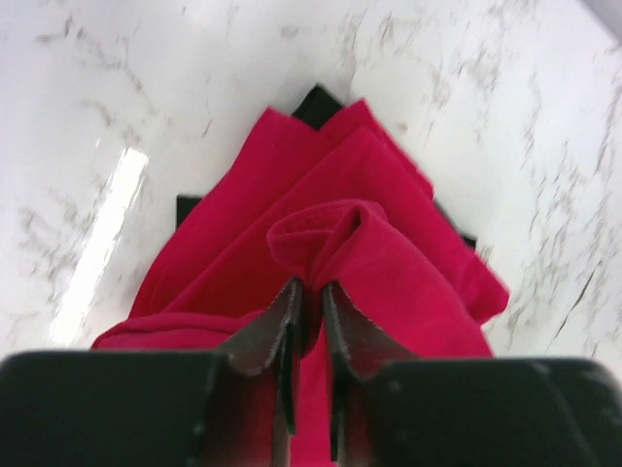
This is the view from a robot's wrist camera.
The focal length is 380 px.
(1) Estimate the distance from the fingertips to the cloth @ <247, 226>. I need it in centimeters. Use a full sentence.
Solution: The distance from the fingertips to the cloth @ <247, 226> is 12.2 centimetres.
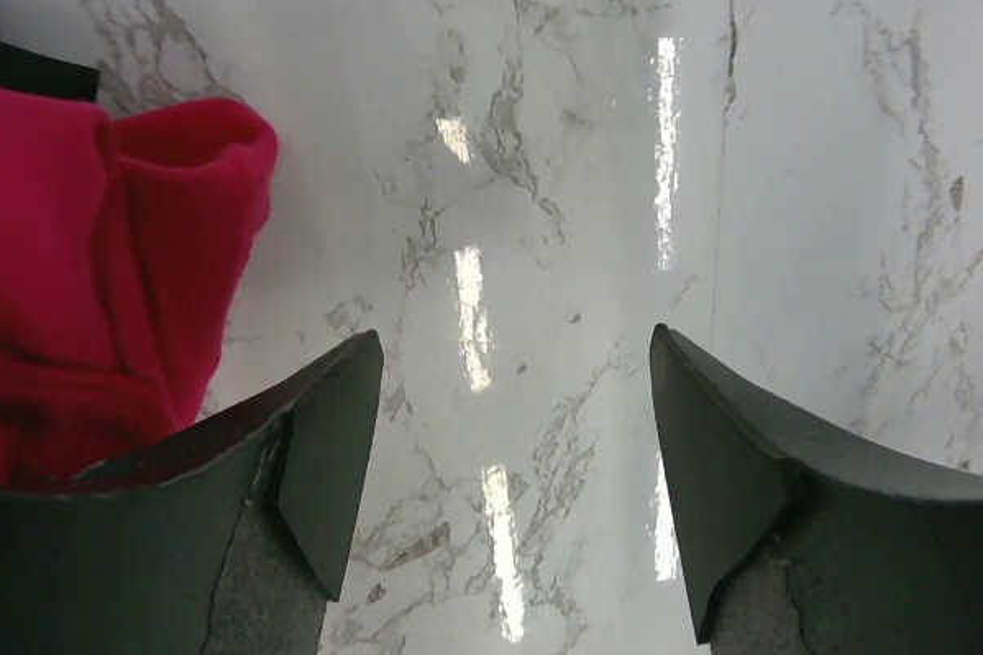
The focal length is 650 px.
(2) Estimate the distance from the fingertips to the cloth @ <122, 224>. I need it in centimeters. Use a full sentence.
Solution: The distance from the fingertips to the cloth @ <122, 224> is 8.2 centimetres.
